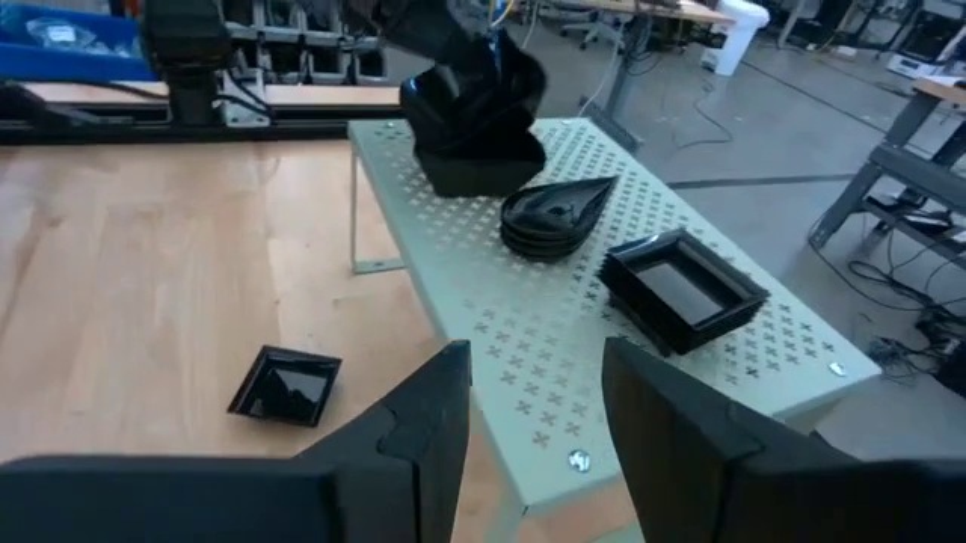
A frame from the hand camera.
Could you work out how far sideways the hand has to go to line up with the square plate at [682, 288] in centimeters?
Right by 8.8 cm.
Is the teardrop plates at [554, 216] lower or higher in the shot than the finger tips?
Higher.
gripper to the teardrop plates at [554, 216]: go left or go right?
Right.
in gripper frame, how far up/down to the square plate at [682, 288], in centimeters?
Down by 3.6 cm.
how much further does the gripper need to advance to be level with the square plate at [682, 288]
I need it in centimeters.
13.1 cm.
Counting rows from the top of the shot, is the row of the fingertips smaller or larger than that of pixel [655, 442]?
Smaller.
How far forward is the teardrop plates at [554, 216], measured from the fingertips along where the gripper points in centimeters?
19.1 cm.
